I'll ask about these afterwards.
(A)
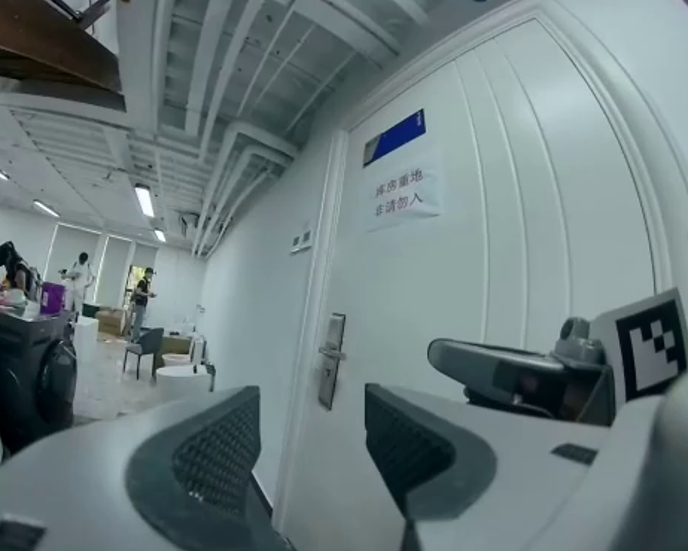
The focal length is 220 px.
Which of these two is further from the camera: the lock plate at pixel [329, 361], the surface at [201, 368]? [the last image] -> surface at [201, 368]
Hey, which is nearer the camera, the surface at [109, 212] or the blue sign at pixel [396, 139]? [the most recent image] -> blue sign at pixel [396, 139]
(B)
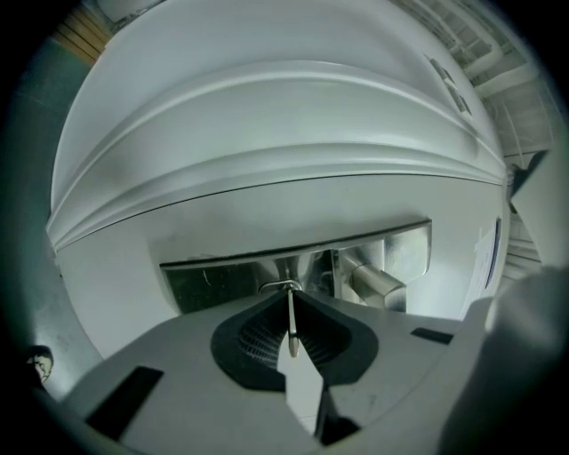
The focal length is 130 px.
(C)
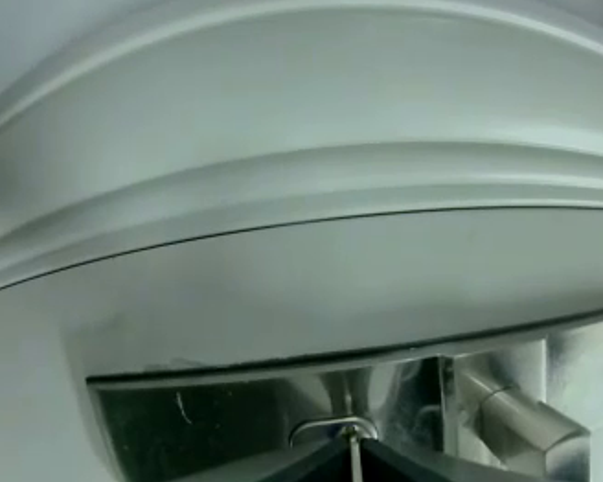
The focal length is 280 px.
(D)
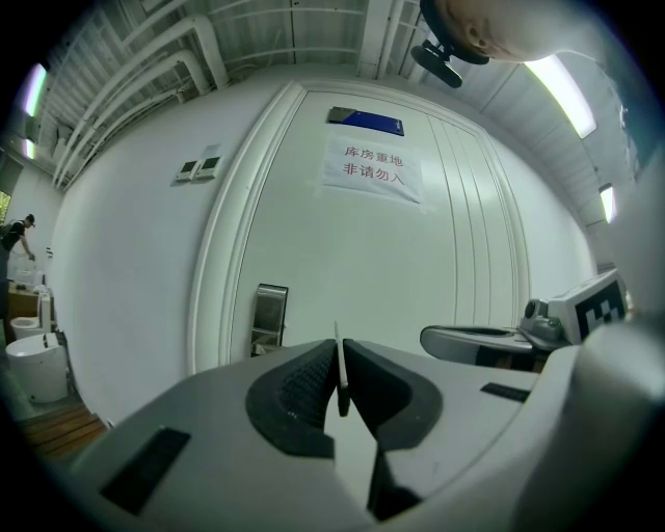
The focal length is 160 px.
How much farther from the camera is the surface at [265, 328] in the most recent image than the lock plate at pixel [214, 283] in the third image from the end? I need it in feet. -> 0.7
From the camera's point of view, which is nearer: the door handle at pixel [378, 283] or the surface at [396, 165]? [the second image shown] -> door handle at pixel [378, 283]
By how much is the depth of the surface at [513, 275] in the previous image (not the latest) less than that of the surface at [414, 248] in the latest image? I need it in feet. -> 0.9
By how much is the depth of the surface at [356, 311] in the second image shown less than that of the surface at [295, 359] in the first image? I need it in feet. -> 2.7
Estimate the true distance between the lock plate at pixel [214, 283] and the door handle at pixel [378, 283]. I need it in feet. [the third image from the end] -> 0.4
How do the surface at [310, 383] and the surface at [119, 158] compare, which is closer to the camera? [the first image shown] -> surface at [310, 383]
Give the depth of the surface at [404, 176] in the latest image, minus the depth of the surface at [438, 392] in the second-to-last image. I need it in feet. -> 1.1
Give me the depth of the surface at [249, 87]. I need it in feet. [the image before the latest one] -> 0.4
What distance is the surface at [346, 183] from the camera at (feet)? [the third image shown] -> 0.4
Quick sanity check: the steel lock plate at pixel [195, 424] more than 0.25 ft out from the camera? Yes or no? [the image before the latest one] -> Yes
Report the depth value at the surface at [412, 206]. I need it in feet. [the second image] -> 0.4
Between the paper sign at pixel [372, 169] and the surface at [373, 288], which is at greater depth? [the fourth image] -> paper sign at pixel [372, 169]
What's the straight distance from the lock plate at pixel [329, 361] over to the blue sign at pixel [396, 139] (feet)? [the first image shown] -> 2.7
